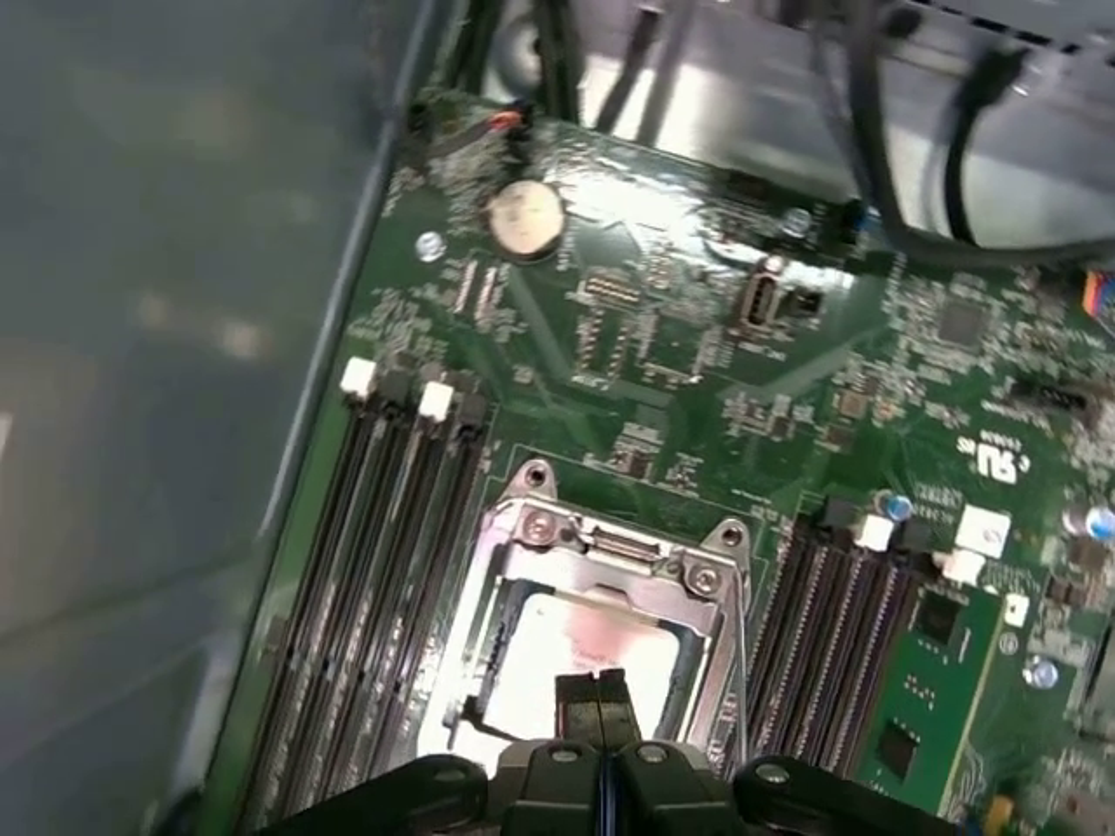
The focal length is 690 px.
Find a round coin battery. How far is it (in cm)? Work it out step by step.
Location: (525, 213)
Opposite edges: (513, 181), (539, 259)
Span in pixels = √((539 − 513)² + (259 − 181)²) = 82 px
Real span ≈ 2.2 cm
Distance from the camera = focal length × real span / span in pixels = 690 × 2.2 / 82 = 18.5 cm
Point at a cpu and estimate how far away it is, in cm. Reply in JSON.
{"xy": [567, 636], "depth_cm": 18.2}
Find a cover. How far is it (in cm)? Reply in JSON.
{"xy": [601, 549], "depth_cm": 18.4}
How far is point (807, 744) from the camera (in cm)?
18.6
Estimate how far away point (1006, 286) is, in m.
0.189
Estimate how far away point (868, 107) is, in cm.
14.0
